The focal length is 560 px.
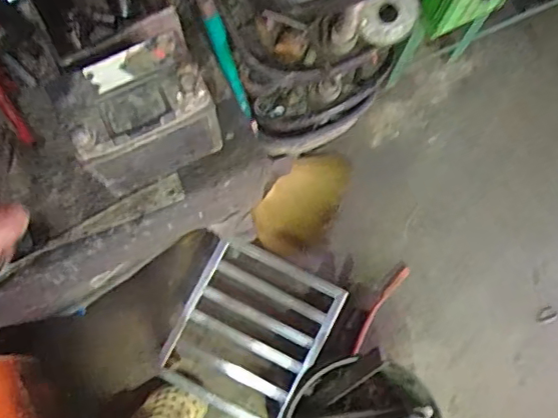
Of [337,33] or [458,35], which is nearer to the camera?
[337,33]

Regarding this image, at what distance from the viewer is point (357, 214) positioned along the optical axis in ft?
4.992

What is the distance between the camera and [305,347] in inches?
47.26

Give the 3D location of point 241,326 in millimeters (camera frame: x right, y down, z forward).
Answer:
(-80, 255, 1218)

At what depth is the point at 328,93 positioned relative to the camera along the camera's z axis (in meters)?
1.136

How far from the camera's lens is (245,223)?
1.237 metres

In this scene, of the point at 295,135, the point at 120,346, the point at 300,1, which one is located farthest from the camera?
the point at 120,346

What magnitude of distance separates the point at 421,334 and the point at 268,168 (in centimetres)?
71.3

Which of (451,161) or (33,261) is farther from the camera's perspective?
(451,161)

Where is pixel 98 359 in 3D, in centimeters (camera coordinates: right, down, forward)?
(-44.0, 36.8, 137.2)

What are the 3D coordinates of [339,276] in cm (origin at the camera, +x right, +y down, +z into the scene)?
(15.2, 17.1, 142.4)

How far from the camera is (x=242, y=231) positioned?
1.263m

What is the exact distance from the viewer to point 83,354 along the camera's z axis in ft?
4.489

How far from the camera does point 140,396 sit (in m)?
1.341

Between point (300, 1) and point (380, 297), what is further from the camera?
point (380, 297)

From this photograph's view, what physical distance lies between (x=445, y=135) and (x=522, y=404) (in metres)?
0.711

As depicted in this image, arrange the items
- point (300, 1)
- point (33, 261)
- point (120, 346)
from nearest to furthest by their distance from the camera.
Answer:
point (300, 1)
point (33, 261)
point (120, 346)

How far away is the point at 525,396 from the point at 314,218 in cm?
66.3

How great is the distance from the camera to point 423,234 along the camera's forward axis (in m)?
1.505

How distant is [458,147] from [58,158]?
3.467 ft

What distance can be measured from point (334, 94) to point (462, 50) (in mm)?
576

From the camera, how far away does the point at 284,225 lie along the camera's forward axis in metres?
1.424

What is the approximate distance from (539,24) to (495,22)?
14.0 centimetres
